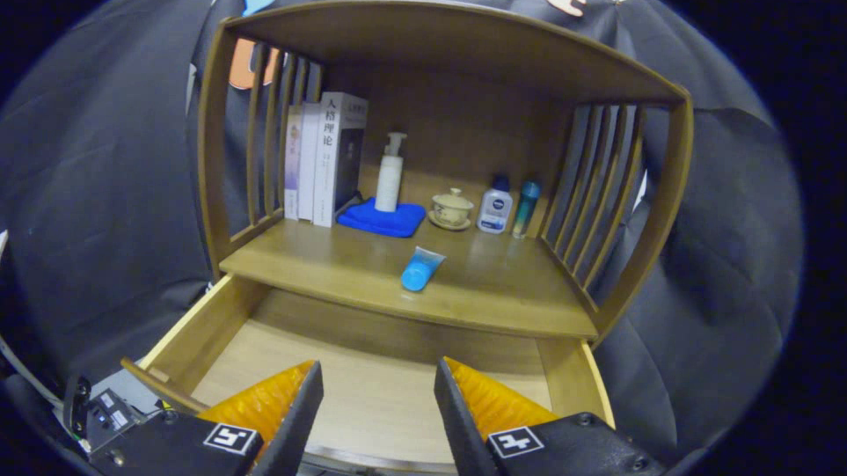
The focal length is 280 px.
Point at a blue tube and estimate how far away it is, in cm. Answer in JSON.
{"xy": [425, 263], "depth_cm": 35.8}
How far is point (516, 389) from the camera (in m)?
0.33
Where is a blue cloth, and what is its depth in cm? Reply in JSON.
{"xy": [390, 223], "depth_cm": 48.9}
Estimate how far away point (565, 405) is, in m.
0.26
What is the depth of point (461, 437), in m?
0.08
